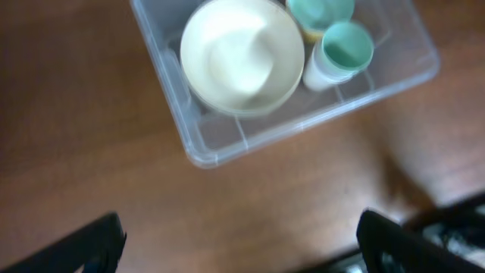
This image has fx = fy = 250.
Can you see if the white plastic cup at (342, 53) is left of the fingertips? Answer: no
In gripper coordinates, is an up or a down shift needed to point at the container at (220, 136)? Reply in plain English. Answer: To aim directly at the container at (220, 136), the end effector must shift, in its own frame, down.
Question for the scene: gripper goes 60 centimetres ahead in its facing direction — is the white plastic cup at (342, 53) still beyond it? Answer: no
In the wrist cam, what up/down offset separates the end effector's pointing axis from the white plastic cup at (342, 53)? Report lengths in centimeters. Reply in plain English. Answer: It's 1.8 centimetres up.
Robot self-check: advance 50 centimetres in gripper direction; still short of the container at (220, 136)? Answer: no
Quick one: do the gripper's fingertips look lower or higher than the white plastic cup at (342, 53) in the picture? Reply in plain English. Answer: In the picture, the gripper's fingertips appear lower than the white plastic cup at (342, 53).
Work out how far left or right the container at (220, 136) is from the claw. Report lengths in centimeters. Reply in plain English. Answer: For the container at (220, 136): 4.3 centimetres to the left.
